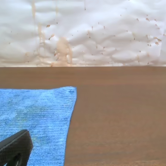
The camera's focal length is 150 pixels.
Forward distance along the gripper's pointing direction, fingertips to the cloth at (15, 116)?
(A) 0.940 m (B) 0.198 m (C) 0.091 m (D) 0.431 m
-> B
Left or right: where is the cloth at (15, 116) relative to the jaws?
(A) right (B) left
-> B
